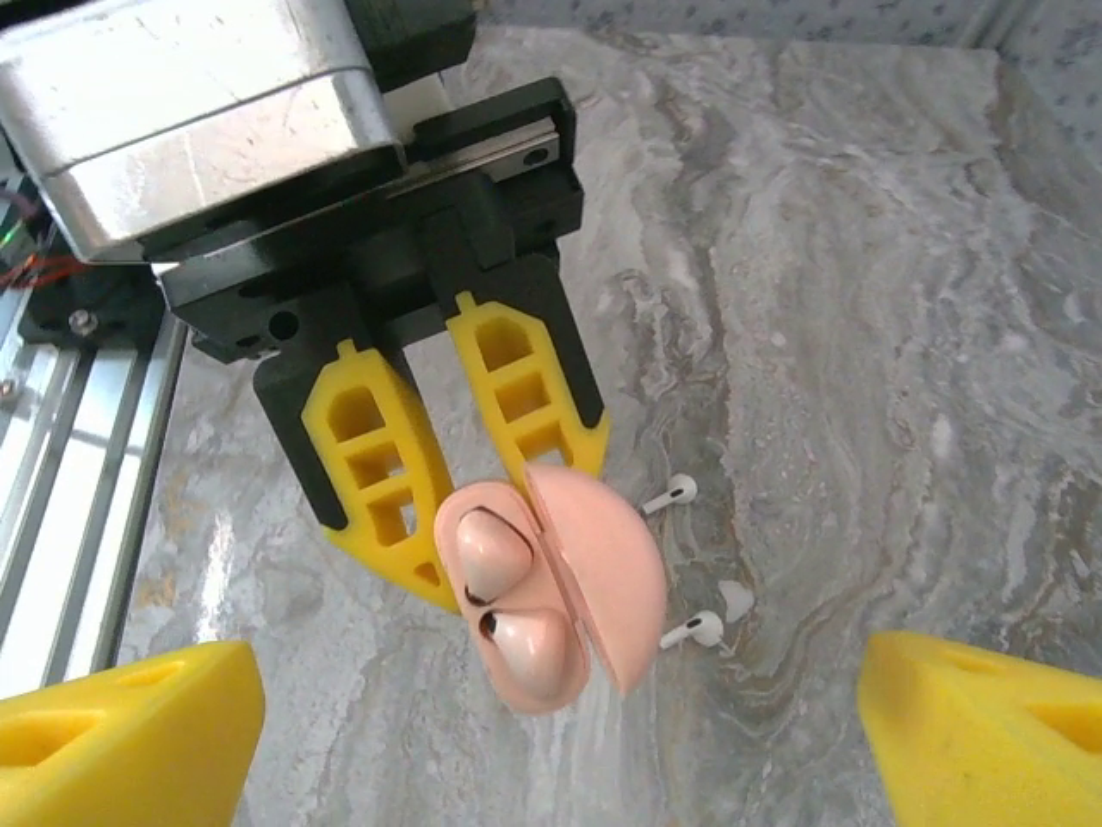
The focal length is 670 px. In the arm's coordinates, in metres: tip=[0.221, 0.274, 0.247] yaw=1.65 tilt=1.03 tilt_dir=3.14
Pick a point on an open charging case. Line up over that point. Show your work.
Open charging case: pixel (551, 586)
Where the gripper would land: (528, 721)
Gap right in the picture: about 0.004 m
Gap up in the picture: about 0.022 m
Picture right, in the arm's axes = (cos(yaw), sin(yaw)) = (cos(1.65), sin(1.65)) = (-0.079, 0.997)
Picture up, in the arm's axes = (-sin(yaw), cos(yaw)) = (-0.997, -0.079)
Move = gap right * picture right + gap up * picture up = 0.004 * (-0.079, 0.997) + 0.022 * (-0.997, -0.079) = (-0.022, 0.002) m
New position = tip + move = (0.221, 0.274) + (-0.022, 0.002) = (0.199, 0.276) m
Length of the move = sqrt((-0.022)^2 + 0.002^2) = 0.022 m
Lined up already (within 0.02 m)? 0.022 >= 0.02, so no
